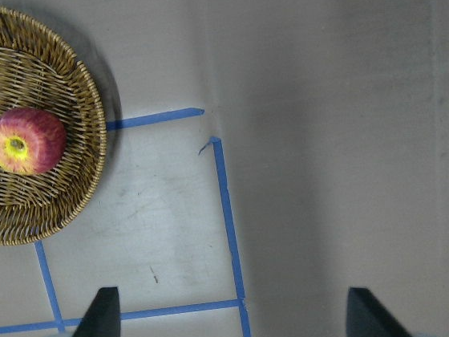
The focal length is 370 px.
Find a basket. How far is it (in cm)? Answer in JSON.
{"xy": [1, 61], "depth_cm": 40.9}
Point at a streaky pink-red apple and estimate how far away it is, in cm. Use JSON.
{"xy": [27, 139], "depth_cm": 35.5}
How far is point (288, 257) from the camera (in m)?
0.444
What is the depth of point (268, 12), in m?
0.384
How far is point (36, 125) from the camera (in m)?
0.354
